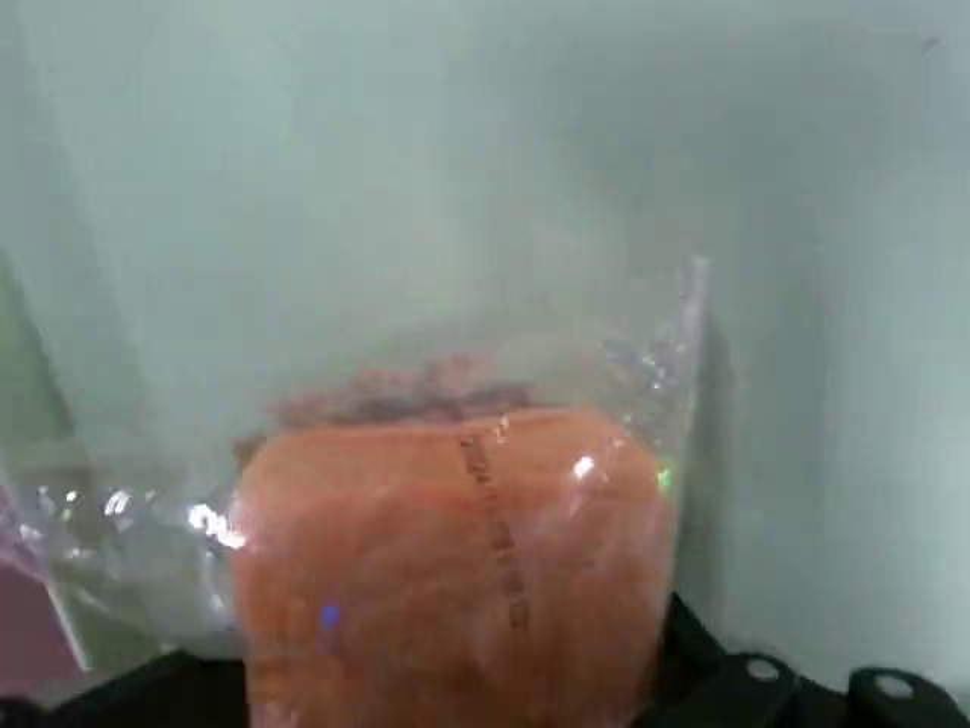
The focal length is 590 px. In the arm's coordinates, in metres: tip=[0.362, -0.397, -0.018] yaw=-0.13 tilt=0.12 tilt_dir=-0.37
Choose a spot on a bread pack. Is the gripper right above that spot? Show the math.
Bread pack: at (455, 561)
Where the gripper would land: (456, 563)
Offset right in the picture ≈ -0.002 m
Offset up in the picture ≈ 0.026 m
Picture right, in the arm's axes = (cos(yaw), sin(yaw)) = (cos(-0.13), sin(-0.13)) = (0.992, -0.130)
Picture up, in the arm's axes = (-sin(yaw), cos(yaw)) = (0.130, 0.992)
Move = offset right × picture right + offset up × picture up = -0.002 × (0.992, -0.130) + 0.026 × (0.130, 0.992) = (0.001, 0.026) m
Goal = tip + move = (0.362, -0.397) + (0.001, 0.026) = (0.363, -0.371) m
Length of the move = √(0.001² + 0.026²) = 0.026 m
Lined up (within 0.02 m)? 0.026 ≥ 0.02, so no
